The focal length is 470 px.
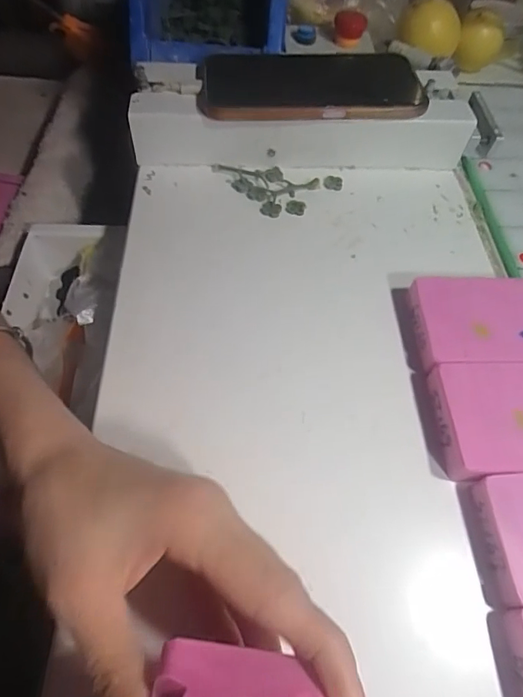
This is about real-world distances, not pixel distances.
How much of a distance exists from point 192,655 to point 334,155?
0.321 metres

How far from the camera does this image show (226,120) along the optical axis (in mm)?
313

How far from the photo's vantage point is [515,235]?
32.5 cm

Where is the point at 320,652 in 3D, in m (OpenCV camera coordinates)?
(0.018, 0.090, 0.151)

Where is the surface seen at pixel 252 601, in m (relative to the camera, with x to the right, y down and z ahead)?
(-0.003, 0.079, 0.158)

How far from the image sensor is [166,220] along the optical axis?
33.3 cm

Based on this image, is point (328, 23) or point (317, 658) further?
point (328, 23)

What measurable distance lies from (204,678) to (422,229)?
292 mm

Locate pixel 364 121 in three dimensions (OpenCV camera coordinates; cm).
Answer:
(7.5, -16.5, 32.0)

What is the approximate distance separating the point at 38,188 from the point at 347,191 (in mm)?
284

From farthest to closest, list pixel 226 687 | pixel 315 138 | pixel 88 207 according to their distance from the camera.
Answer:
1. pixel 88 207
2. pixel 315 138
3. pixel 226 687

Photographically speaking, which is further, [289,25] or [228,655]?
[289,25]

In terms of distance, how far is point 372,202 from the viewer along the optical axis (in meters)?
0.342

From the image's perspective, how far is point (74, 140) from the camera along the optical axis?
0.448 metres

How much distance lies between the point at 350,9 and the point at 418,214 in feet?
0.679

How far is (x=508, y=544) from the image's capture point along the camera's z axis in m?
0.223

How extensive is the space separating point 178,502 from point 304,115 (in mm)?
264

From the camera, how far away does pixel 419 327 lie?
0.908 ft

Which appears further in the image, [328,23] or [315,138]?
[328,23]

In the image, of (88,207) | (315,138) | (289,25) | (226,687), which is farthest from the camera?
(88,207)

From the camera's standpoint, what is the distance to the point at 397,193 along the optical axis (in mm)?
347

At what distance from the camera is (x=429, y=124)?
1.072ft

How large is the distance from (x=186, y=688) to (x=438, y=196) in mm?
337
